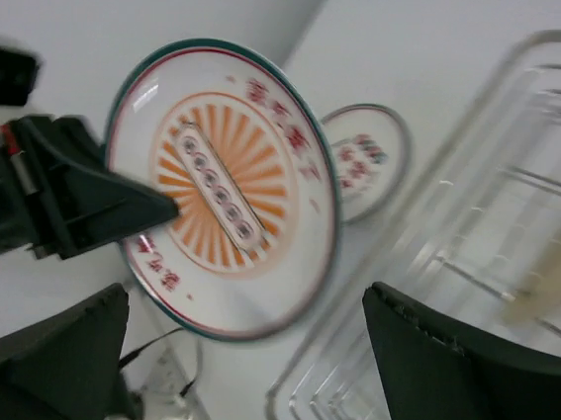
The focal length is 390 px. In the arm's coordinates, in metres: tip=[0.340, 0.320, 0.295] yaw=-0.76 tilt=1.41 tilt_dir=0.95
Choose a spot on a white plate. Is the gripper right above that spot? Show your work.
White plate: at (209, 126)
Where the gripper would land: (478, 380)
Offset right in the image ≈ -0.030 m
Offset up in the image ≈ 0.112 m
Image right, in the arm's axes = (cos(yaw), sin(yaw)) = (cos(-0.76), sin(-0.76)) = (0.725, -0.689)
Image up, in the arm's axes = (-sin(yaw), cos(yaw)) = (0.689, 0.725)
Move = offset right * image right + offset up * image up = -0.030 * (0.725, -0.689) + 0.112 * (0.689, 0.725) = (0.055, 0.102) m
Target = tip + move = (0.340, 0.320) + (0.055, 0.102) = (0.395, 0.422) m
Length of the move = sqrt(0.055^2 + 0.102^2) = 0.116 m
Lined up (within 0.02 m)? 0.116 >= 0.02, so no
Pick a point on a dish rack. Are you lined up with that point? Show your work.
Dish rack: at (461, 246)
Where the gripper would land: (478, 380)
Offset right in the image ≈ 0.021 m (measured parallel to the ground, though from here the point appears left of the landing spot)
Offset up in the image ≈ 0.126 m
Image right, in the arm's axes = (cos(yaw), sin(yaw)) = (cos(-0.76), sin(-0.76)) = (0.725, -0.689)
Image up, in the arm's axes = (-sin(yaw), cos(yaw)) = (0.689, 0.725)
Move = offset right * image right + offset up * image up = 0.021 * (0.725, -0.689) + 0.126 * (0.689, 0.725) = (0.102, 0.077) m
Target = tip + move = (0.340, 0.320) + (0.102, 0.077) = (0.442, 0.397) m
Length of the move = sqrt(0.102^2 + 0.077^2) = 0.128 m
Lined up (within 0.02 m)? 0.128 >= 0.02, so no
